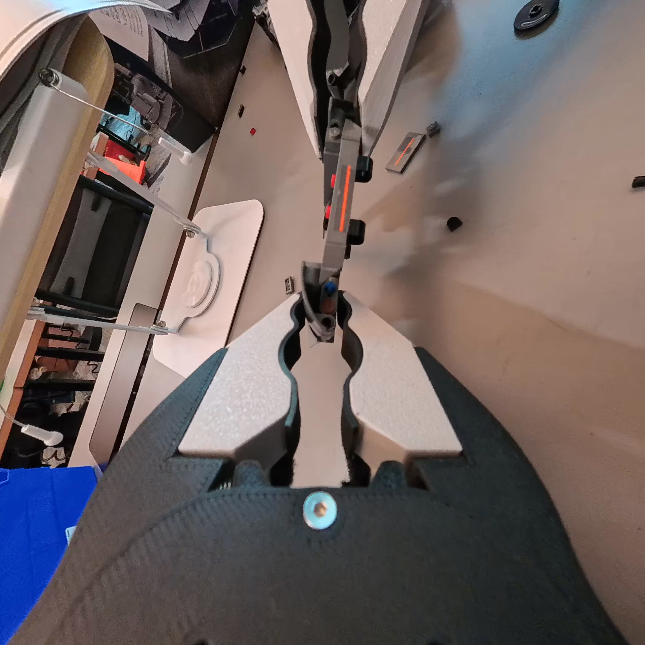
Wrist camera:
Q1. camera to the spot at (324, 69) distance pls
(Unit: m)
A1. Approx. 0.131 m

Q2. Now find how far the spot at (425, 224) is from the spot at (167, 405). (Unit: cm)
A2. Approx. 19.2 cm

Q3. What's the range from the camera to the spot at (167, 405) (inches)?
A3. Approx. 2.9 in

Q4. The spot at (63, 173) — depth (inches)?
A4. Approx. 8.1 in

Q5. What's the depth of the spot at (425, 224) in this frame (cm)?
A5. Approx. 19.5 cm

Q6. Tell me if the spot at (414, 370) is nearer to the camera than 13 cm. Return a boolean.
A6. True

